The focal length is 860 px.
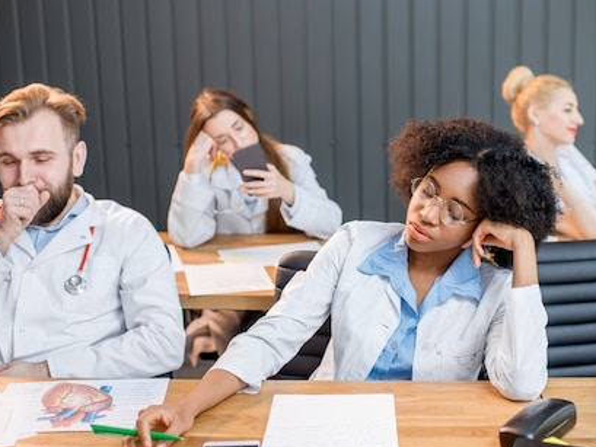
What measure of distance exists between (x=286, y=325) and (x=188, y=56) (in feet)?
9.58

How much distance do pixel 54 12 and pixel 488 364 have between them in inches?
142

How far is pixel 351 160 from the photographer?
4.73 m

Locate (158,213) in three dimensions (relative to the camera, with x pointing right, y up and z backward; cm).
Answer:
(-78, 6, -484)

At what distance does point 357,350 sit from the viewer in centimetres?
204

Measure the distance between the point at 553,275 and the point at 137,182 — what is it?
9.77ft

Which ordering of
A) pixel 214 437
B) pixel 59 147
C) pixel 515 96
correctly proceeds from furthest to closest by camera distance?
pixel 515 96
pixel 59 147
pixel 214 437

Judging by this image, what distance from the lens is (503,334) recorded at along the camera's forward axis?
1829 mm

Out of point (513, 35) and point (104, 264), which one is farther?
point (513, 35)

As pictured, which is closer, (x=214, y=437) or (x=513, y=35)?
(x=214, y=437)

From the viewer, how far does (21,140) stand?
91.1 inches

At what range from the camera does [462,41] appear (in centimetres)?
454

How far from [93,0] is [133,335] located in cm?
289

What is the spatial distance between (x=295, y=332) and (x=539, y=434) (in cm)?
70

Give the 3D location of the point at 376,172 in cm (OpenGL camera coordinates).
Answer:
(43, 28, -473)

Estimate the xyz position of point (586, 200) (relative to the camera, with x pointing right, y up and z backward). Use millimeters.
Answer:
(1165, 95, -3422)

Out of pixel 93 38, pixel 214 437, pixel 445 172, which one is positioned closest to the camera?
pixel 214 437

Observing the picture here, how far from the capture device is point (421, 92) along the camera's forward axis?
4612 millimetres

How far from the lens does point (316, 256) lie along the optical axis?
2.15m

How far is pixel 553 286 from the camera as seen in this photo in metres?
2.33

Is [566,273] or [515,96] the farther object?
[515,96]

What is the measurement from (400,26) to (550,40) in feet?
2.60

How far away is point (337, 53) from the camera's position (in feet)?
15.1
